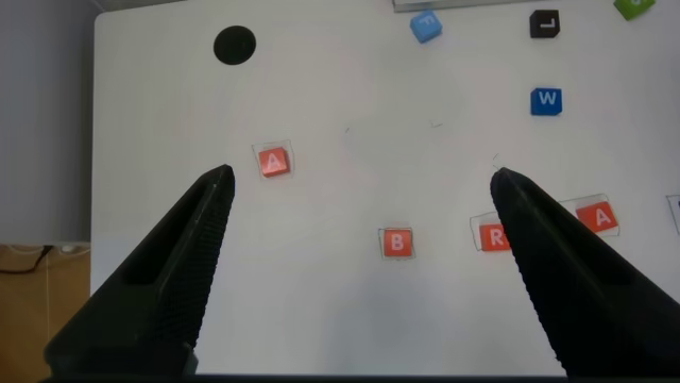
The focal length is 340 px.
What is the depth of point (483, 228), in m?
0.39
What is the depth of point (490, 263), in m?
0.40
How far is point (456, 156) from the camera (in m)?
0.42
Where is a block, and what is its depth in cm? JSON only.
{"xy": [426, 26], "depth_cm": 43.4}
